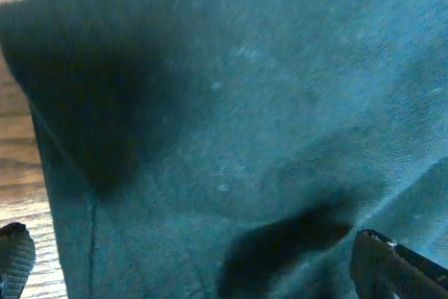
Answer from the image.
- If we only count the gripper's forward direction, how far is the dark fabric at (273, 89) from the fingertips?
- 4 cm
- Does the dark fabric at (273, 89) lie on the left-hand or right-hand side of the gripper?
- Right
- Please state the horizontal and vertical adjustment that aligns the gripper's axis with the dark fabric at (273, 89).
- Right 3 cm / up 3 cm
